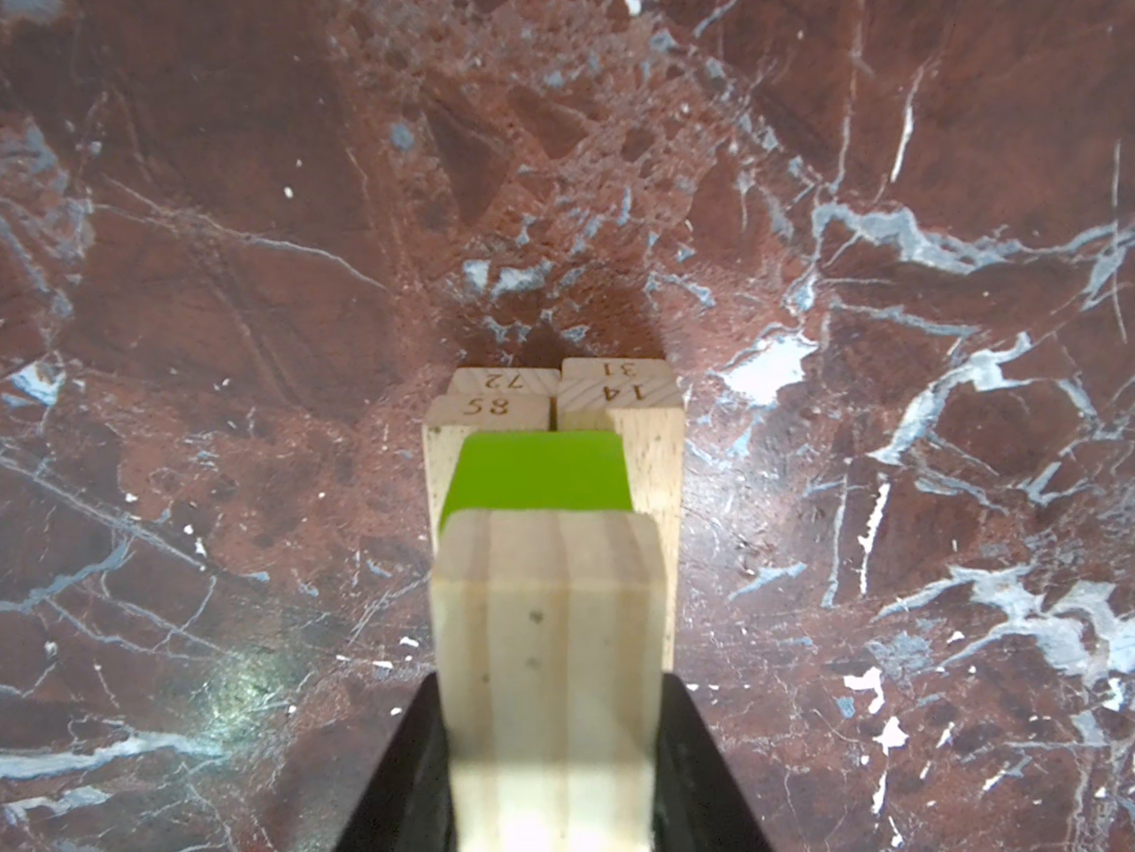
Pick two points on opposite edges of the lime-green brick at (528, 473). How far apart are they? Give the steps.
Real size ≈ 2.9 cm
Edge pixels: (451, 481), (624, 465)
Apparent size = √((624 - 451)² + (481 - 465)²) = 174 px
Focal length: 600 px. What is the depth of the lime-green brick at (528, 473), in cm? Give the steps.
Depth = focal length × real size / apparent size = 600 × 2.9 / 174 = 10.0 cm
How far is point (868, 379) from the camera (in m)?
0.143
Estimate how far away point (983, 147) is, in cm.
12.5
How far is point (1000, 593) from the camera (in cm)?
16.5
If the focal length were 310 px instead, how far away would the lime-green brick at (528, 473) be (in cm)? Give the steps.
Depth = focal length × real size / apparent size = 310 × 2.9 / 174 = 5.2 cm
